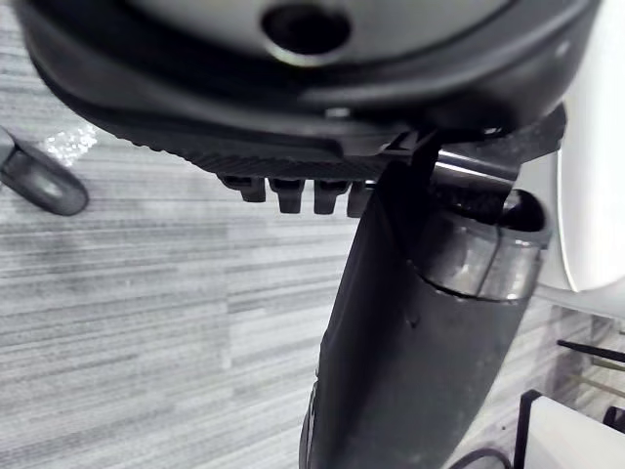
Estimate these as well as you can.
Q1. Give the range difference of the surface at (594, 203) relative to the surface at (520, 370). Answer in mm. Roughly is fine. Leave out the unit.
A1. -688

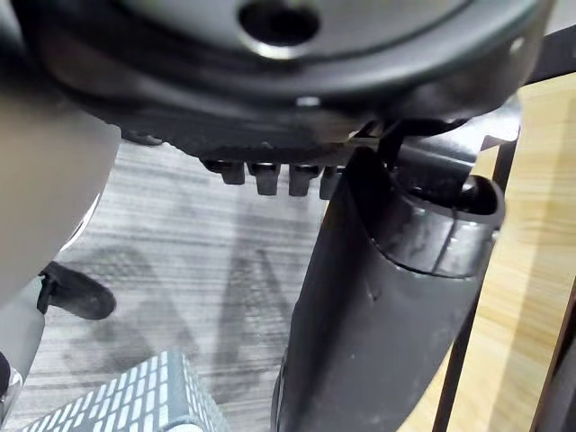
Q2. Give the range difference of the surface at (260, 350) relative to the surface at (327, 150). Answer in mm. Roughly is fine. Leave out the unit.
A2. 632

